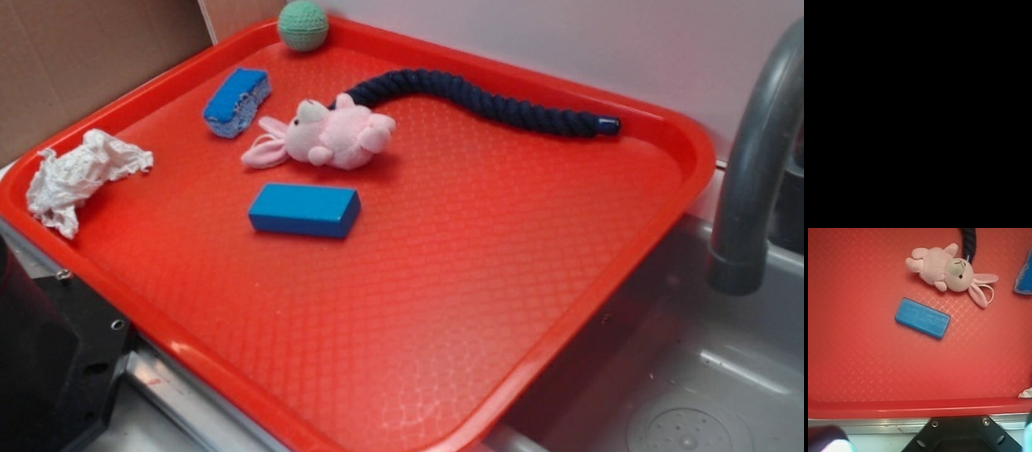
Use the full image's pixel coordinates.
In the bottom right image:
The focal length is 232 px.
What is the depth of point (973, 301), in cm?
29.6
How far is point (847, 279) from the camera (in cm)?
29.8
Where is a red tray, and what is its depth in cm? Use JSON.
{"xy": [835, 376], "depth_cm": 29.1}
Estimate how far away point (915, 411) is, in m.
0.27
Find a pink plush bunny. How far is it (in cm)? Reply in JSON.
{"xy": [947, 270], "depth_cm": 27.2}
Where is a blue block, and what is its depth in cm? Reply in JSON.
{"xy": [922, 317], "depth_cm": 28.5}
